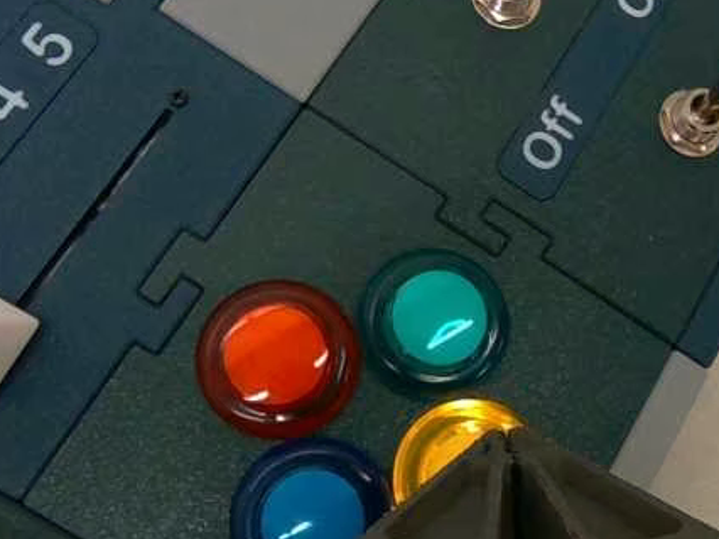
Q1. Does the red-orange button near column 277, row 357 measure less than 0.06 m from side to side?
A1. yes

Q2. How much jaw opening does the teal button near column 432, row 315 require? Reply in plain English.
A2. The physical width of the teal button near column 432, row 315 comes out to 0.031 m.

Q3. Distance, the blue button near column 313, row 519 to the red-orange button near column 277, row 357? Reply in plain English.
A3. The segment joining the blue button near column 313, row 519 and the red-orange button near column 277, row 357 has a length of 0.032 m.

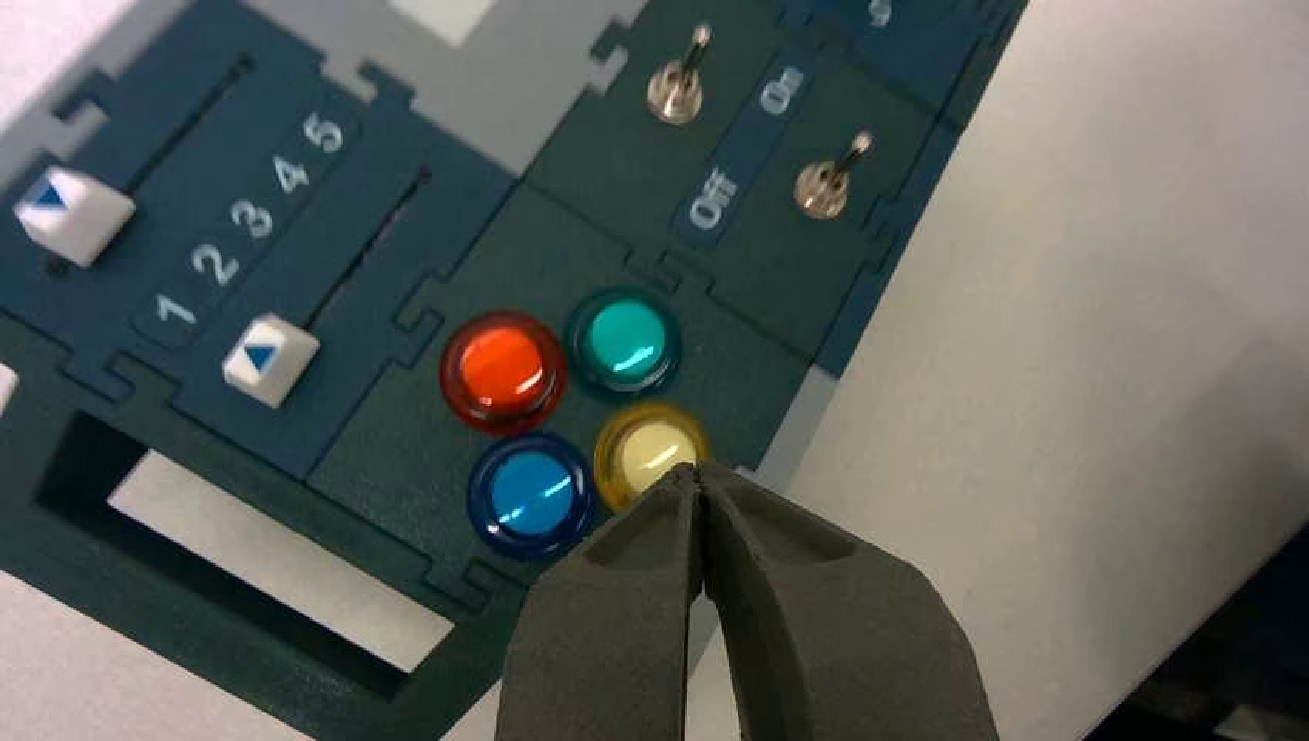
Q4. Does the red button near column 502, row 371 measure less than 0.019 m from side to side?
A4. no

Q5. How much jaw opening does the blue button near column 531, row 493 require? Reply in plain English.
A5. The physical width of the blue button near column 531, row 493 comes out to 0.031 m.

Q6. Distance, the red button near column 502, row 371 to the blue button near column 531, row 493? Reply in plain English.
A6. The segment joining the red button near column 502, row 371 and the blue button near column 531, row 493 has a length of 0.032 m.

